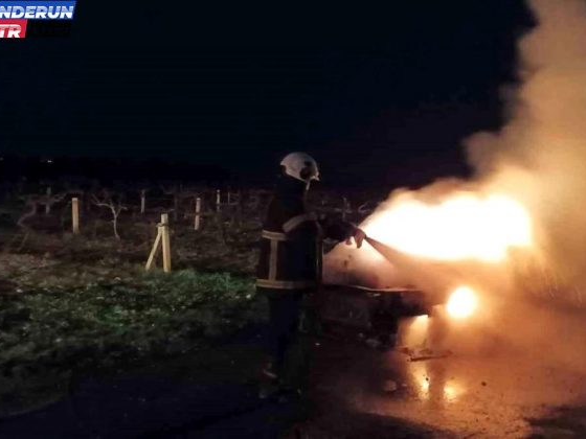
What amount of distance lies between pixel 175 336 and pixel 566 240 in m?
5.76

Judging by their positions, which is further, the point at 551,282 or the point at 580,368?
the point at 551,282

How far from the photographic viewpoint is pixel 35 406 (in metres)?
6.27

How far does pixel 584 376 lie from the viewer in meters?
7.40

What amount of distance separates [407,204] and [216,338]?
273 centimetres

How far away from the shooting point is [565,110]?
1167 cm

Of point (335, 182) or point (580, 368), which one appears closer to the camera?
point (580, 368)

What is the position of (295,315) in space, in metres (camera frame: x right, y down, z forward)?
(0.02, 0.78, 6.77)

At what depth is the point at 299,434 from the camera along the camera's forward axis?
18.5ft

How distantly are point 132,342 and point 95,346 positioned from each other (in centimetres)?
37

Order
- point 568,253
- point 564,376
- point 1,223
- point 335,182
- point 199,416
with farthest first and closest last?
point 335,182 → point 1,223 → point 568,253 → point 564,376 → point 199,416

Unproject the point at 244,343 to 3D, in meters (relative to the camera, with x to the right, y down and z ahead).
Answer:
(-0.49, 1.26, 8.47)

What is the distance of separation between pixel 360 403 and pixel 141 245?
1103cm

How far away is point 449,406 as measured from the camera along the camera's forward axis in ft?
21.1

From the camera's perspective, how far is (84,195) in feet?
88.4

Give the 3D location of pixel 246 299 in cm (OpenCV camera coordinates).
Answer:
(-61, 105, 1092)

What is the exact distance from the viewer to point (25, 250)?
15.8m

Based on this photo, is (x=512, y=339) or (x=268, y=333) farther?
(x=512, y=339)

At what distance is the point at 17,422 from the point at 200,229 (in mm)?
14512

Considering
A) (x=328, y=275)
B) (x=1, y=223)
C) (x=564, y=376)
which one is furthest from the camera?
(x=1, y=223)

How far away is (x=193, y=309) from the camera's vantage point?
33.1ft

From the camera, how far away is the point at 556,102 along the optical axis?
1165 cm

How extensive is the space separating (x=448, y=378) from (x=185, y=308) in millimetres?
3967
